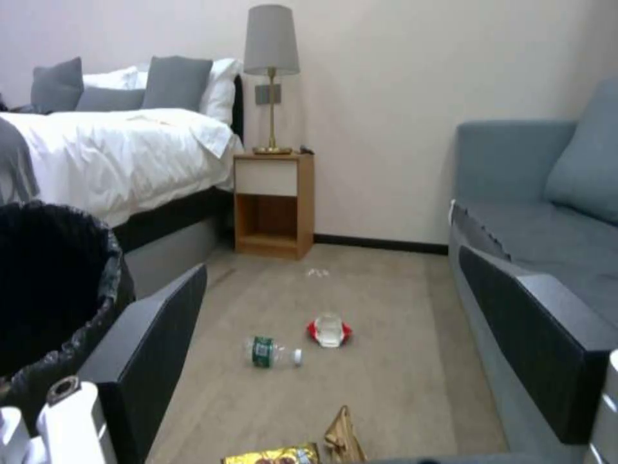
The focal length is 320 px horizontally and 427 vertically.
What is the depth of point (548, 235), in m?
0.913
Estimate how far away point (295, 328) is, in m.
1.160
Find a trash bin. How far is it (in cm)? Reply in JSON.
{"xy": [65, 278], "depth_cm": 51.2}
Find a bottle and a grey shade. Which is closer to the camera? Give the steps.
Bottle: at (262, 352), depth: about 94.2 cm
Grey shade: at (271, 36), depth: about 163.7 cm
Compare the depths: 94.2 < 163.7
Closer to the camera: bottle
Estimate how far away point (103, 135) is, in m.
1.053
